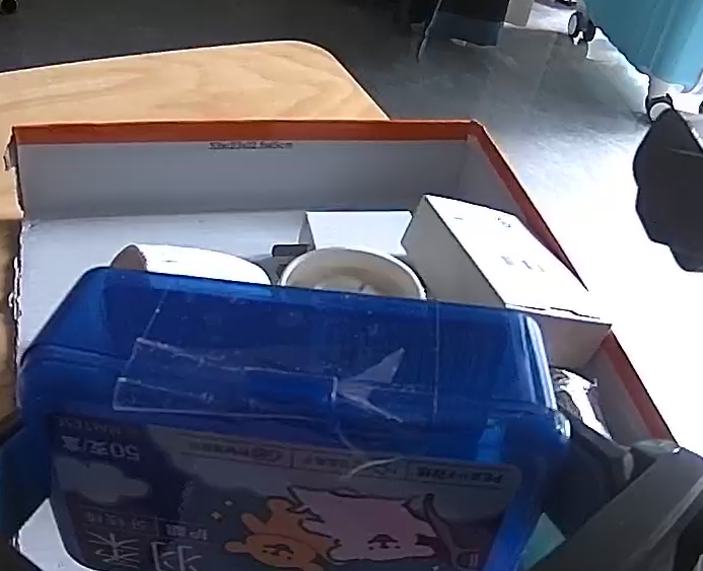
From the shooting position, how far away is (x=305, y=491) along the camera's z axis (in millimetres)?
113

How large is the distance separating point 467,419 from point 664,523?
1.40 inches

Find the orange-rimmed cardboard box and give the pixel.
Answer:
(517,189)

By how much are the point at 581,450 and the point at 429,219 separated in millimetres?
203

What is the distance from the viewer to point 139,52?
1167mm

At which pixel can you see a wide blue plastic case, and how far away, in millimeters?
(294,412), 109 millimeters

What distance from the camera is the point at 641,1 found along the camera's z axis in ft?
4.256

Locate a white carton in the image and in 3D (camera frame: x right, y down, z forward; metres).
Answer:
(497,260), at (0.056, -0.009, 0.287)

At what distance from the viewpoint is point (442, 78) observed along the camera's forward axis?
1.284m

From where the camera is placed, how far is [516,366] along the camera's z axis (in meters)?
0.118

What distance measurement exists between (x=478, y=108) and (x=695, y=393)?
1.990 ft

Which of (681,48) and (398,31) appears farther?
(398,31)

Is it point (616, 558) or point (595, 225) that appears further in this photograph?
point (595, 225)

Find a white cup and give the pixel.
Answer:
(350,270)

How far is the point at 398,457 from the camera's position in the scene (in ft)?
0.358

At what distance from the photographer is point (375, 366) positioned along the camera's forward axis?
117 mm

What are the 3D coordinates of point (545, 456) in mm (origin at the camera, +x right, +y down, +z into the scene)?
(29, 26, 109)

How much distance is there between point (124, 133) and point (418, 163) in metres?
0.144

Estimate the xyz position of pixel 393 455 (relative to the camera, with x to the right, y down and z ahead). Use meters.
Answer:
(0.006, 0.025, 0.109)

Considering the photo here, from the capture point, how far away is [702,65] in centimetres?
125.8
